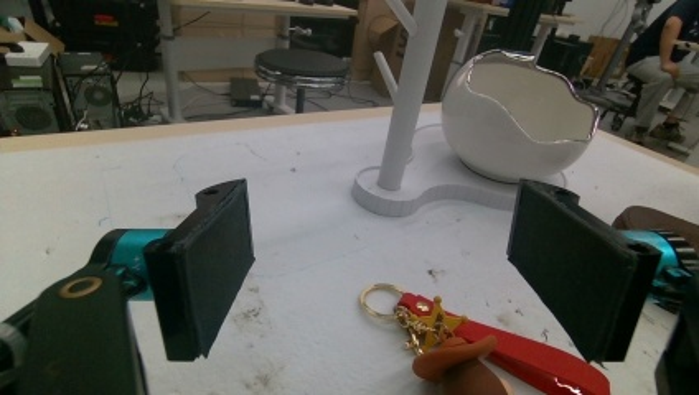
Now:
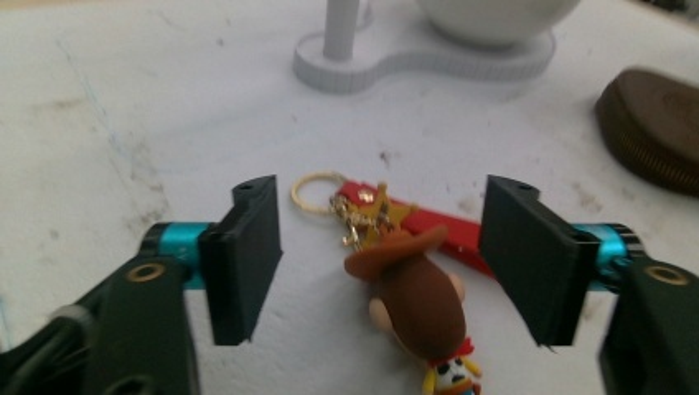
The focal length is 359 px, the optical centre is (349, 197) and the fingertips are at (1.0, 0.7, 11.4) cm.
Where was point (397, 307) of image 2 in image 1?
out of view
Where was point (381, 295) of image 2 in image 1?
[446, 394]
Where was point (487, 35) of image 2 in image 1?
[509, 174]
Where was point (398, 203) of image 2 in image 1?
[450, 314]
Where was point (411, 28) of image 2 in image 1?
[446, 165]
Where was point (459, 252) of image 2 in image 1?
[506, 361]
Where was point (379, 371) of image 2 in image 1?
out of view
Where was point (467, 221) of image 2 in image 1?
[511, 333]
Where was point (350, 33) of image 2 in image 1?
[402, 166]
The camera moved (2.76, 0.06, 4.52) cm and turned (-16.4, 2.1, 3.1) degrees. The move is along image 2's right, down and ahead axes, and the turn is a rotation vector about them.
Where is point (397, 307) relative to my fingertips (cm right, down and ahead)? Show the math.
In image 1: out of view, so can't triangulate
Depth ≈ 12.1 cm
Right of the camera = (x - centre x) · depth / focal length = (397 - 349) · 12.1 / 359 = 1.6 cm
Down from the camera = (y - centre y) · depth / focal length = (307 - 197) · 12.1 / 359 = 3.7 cm
From the fingertips = (right, down, depth) - fingertips = (1.6, 3.7, 12.1) - (1.0, 0.7, 11.4) = (0.6, 3.0, 0.7) cm
Would closing now pinch that exact spot? no
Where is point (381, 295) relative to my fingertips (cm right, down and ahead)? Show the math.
In image 1: (446, 394)
Lens distortion: small
Without the rotation = (446, 394) rotated by (16.4, -2.1, -3.1) degrees = (430, 270)
Disparity in x = 430 - 381 = 49 px
Pixels from centre = 430 - 349 = 81 px
Depth = (focal length · move right - pixels from centre · move ahead) / disparity = (359 · 2.76 - 81 · 4.52) / 49 = (990.84 - 366.12) / 49 = 624.72 / 49 = 12.7 cm
Right of the camera = (x - centre x) · depth / focal length = (381 - 349) · 12.7 / 359 = 1.1 cm
Down from the camera = (y - centre y) · depth / focal length = (295 - 197) · 12.7 / 359 = 3.5 cm
From the fingertips = (right, down, depth) - fingertips = (1.1, 3.5, 12.7) - (1.0, 0.7, 11.4) = (0.1, 2.8, 1.3) cm
Would closing now pinch that exact spot? no
